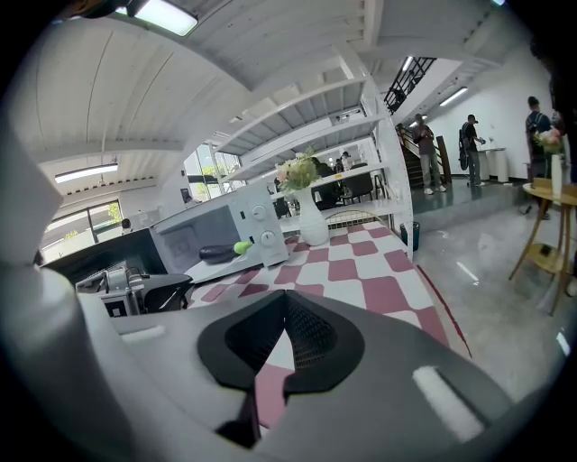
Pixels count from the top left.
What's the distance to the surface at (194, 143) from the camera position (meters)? About 2.237 meters.
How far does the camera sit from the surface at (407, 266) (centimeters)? Somewhere near 21.3 centimeters.
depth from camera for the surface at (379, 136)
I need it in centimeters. The camera is 119.7 centimeters from the surface at (379, 136).
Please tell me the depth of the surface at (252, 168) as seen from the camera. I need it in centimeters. That's 153.2 centimeters.
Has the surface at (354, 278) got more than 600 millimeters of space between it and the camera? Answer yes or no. no
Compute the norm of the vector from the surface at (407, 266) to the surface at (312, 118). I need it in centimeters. approx 191.4 centimeters
